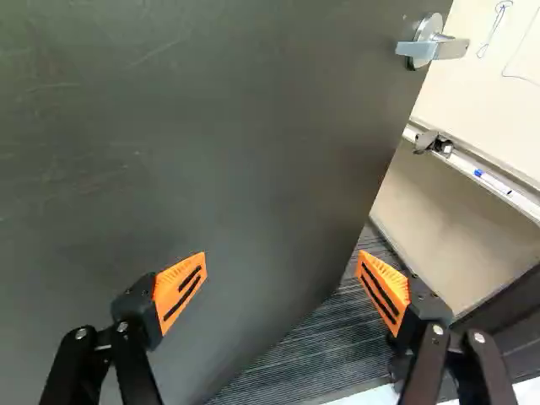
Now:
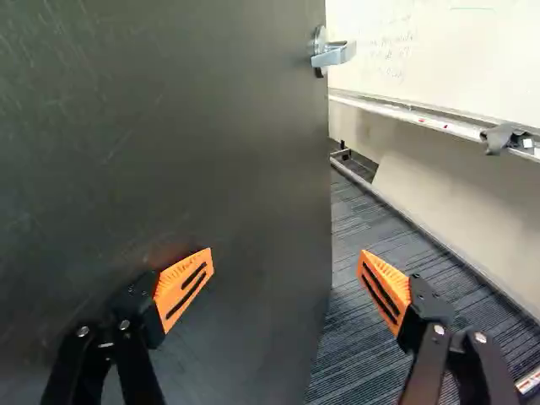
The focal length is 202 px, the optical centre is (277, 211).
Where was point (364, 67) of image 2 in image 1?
hidden
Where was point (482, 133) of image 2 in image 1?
[416, 135]
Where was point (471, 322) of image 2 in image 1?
hidden
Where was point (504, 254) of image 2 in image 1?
[423, 244]
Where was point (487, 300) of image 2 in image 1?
hidden
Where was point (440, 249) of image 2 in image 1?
[381, 236]
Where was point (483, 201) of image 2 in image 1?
[417, 198]
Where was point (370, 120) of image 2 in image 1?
hidden
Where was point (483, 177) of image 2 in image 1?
[421, 178]
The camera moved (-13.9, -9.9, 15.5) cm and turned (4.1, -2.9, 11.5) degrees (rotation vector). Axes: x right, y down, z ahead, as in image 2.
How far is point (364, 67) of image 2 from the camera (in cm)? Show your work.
Match in image 1: hidden, so can't triangulate
Depth by eye ~ 114.9 cm
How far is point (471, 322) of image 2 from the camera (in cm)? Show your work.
Match in image 1: hidden, so can't triangulate
Depth by eye ~ 83.4 cm
